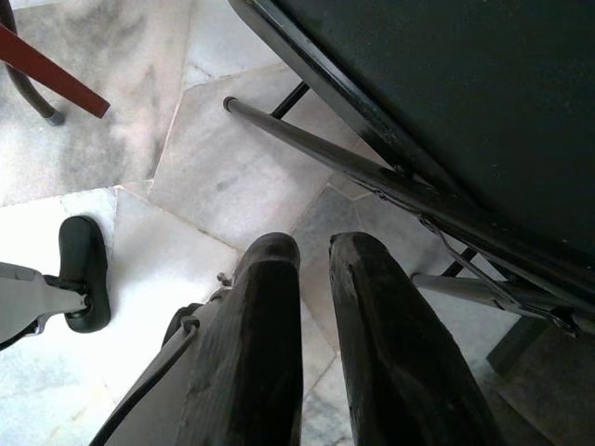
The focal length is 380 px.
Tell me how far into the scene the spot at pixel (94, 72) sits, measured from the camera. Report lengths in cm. Estimated at 60.5 cm.
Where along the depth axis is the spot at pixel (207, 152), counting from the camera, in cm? I'd say 63.4 cm.
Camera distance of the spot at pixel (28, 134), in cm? Estimated at 61.6 cm.
